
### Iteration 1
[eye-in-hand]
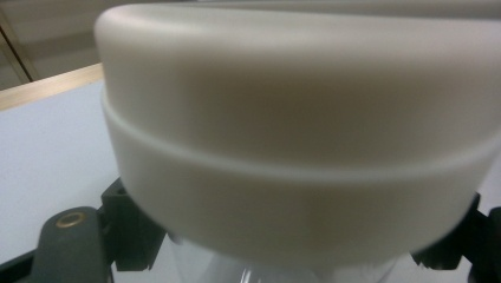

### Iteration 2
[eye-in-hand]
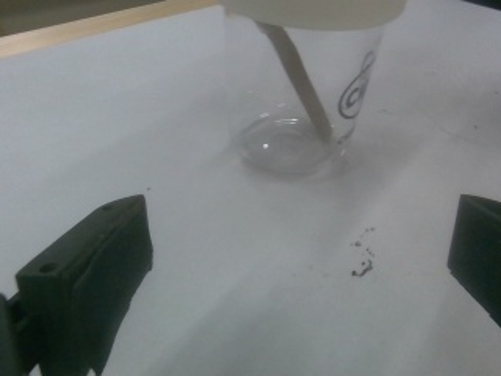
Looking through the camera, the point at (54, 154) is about 19.9 centimetres away.
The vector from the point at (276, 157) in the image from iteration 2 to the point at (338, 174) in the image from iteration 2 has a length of 3.7 centimetres.
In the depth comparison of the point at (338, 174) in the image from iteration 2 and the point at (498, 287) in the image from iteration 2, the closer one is the point at (498, 287) in the image from iteration 2.
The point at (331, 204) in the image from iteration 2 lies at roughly 17.6 centimetres from the camera.
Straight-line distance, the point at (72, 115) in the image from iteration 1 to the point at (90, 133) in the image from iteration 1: 4.0 centimetres.
